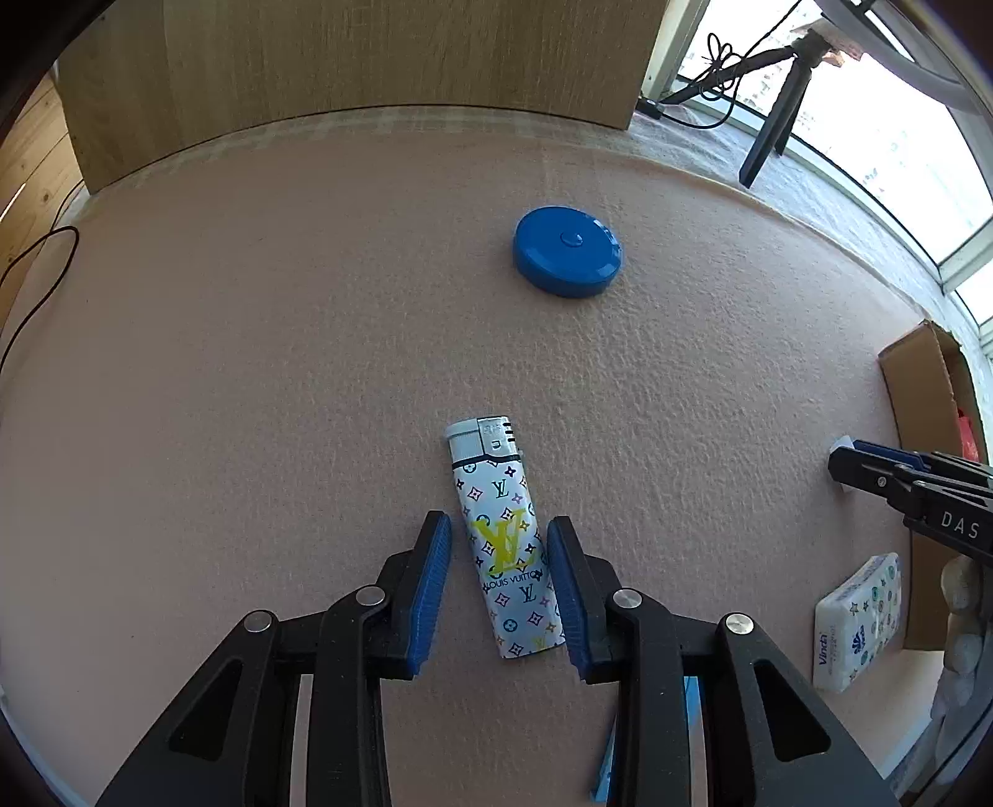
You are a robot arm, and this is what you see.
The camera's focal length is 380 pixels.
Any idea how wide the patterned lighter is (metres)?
0.022 m.
